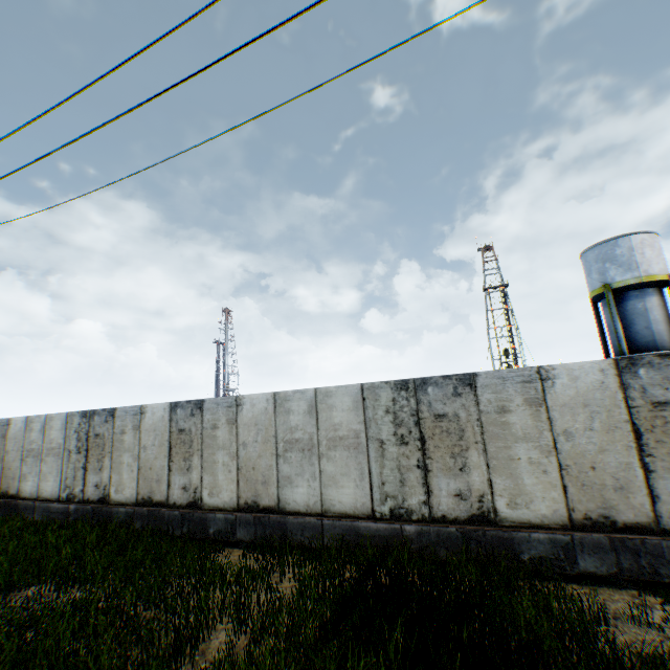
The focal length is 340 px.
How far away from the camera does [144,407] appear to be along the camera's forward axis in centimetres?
1053

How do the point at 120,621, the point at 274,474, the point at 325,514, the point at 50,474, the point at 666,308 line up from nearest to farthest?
1. the point at 120,621
2. the point at 325,514
3. the point at 274,474
4. the point at 50,474
5. the point at 666,308

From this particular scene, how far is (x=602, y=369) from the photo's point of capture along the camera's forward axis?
622cm

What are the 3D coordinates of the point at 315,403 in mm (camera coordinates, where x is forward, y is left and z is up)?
(8320, 481, -1703)

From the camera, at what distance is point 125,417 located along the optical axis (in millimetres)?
10797

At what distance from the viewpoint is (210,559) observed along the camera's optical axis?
728 cm

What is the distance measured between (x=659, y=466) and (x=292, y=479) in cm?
713

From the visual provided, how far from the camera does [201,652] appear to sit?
4785 millimetres

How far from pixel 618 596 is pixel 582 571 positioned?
1.66 ft

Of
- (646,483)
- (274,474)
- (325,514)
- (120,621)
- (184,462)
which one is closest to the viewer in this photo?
(120,621)

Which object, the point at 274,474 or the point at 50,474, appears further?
the point at 50,474

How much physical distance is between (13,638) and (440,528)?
713cm

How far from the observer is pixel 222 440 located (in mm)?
9195

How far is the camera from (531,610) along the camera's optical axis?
4691 millimetres

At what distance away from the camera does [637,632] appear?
180 inches

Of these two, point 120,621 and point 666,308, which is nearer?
point 120,621

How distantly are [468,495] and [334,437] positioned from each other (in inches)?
121

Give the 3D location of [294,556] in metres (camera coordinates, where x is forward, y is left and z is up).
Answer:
(7.44, 0.90, -4.92)

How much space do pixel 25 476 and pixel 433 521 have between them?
14430 mm

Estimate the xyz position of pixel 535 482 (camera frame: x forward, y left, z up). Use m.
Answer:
(6.32, -3.78, -2.77)

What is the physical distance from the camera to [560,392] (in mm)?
6410

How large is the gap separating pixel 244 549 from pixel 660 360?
915 centimetres

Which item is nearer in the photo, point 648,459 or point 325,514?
point 648,459
